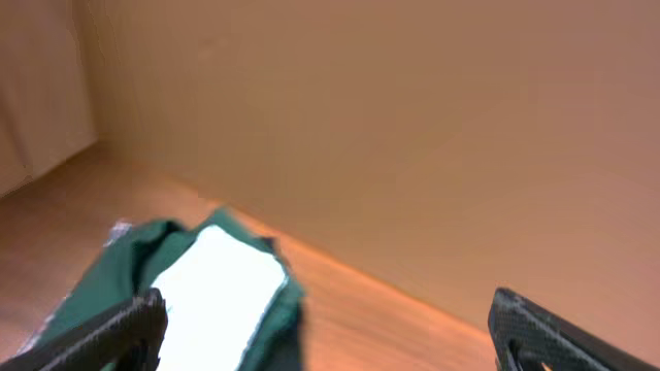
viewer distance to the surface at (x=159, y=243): 37 centimetres.
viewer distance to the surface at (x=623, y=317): 45 centimetres.
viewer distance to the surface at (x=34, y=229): 47 centimetres.
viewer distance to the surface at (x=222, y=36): 40 centimetres.
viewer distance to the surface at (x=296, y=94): 41 centimetres.
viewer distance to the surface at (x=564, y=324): 7 centimetres.
